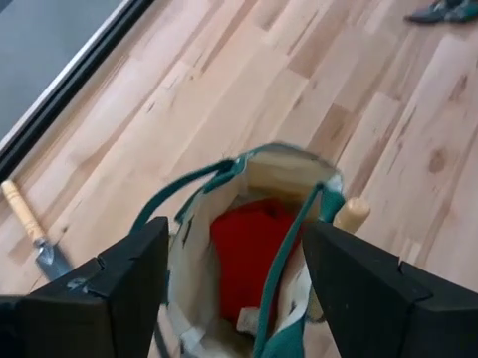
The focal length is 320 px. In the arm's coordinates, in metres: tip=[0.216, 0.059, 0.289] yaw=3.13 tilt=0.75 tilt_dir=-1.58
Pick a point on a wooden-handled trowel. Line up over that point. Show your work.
Wooden-handled trowel: at (36, 233)
Going straight down, the gripper lands at: (217, 291)
Gap right in the picture ≈ -0.221 m
Gap up in the picture ≈ 0.068 m
Picture right, in the arm's axes = (cos(yaw), sin(yaw)) = (cos(3.13), sin(3.13)) = (-1.000, 0.012)
Picture up, in the arm's axes = (-sin(yaw), cos(yaw)) = (-0.012, -1.000)
Move = gap right · picture right + gap up · picture up = -0.221 · (-1.000, 0.012) + 0.068 · (-0.012, -1.000) = (0.220, -0.071) m
Goal = tip + move = (0.216, 0.059) + (0.220, -0.071) = (0.436, -0.012) m
Length of the move = √(0.220² + (-0.071)²) = 0.231 m
Lined up before the move (within 0.02 m)? 0.231 ≥ 0.02, so no
